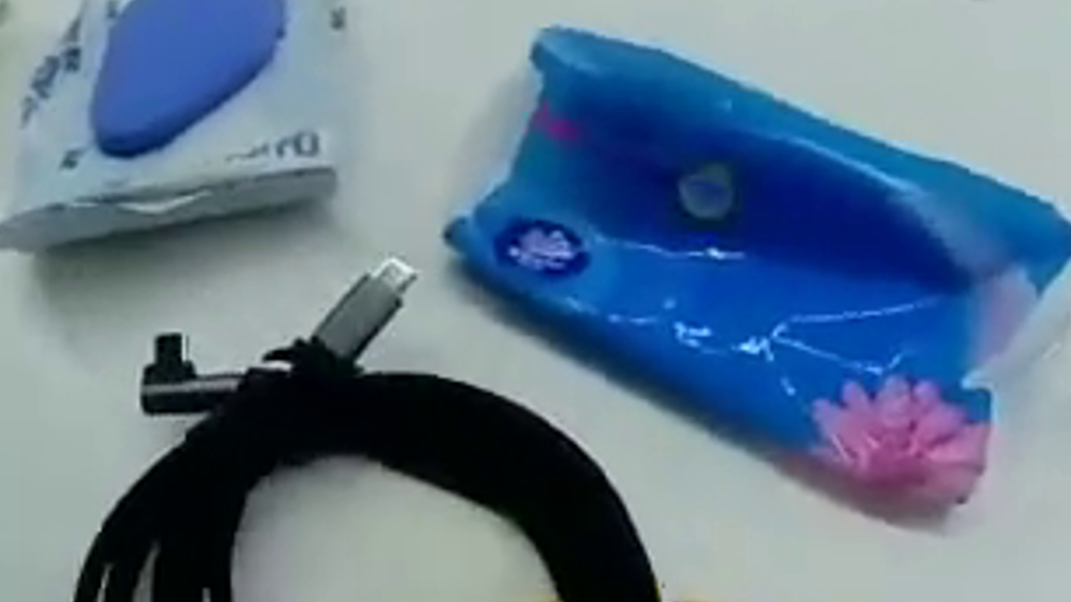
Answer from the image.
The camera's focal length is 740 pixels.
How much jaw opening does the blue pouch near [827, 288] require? about 69 millimetres
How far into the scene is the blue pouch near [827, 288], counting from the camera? about 162 millimetres
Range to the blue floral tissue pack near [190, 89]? about 202 millimetres
